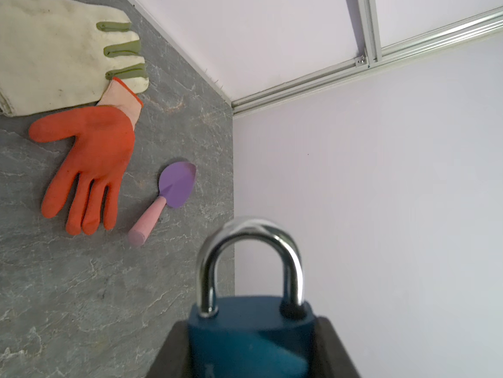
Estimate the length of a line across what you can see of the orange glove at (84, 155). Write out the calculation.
Physical size ≈ 14.8 cm
Edges: (77, 108), (97, 228)
Size in pixels = sqrt((97 - 77)^2 + (228 - 108)^2) = 122 px
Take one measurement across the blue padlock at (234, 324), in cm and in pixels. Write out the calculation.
Physical size ≈ 3.5 cm
Edges: (188, 324), (313, 324)
Size in pixels = 313 - 188 = 125 px
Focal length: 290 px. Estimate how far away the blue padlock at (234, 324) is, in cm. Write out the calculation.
Distance = focal length * physical size / size in pixels = 290 * 3.5 / 125 = 8.1 cm
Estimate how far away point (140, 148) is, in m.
0.484
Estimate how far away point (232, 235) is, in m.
0.082
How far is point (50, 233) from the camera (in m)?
0.334
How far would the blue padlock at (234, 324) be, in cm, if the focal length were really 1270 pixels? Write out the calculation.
Distance = focal length * physical size / size in pixels = 1270 * 3.5 / 125 = 35.6 cm
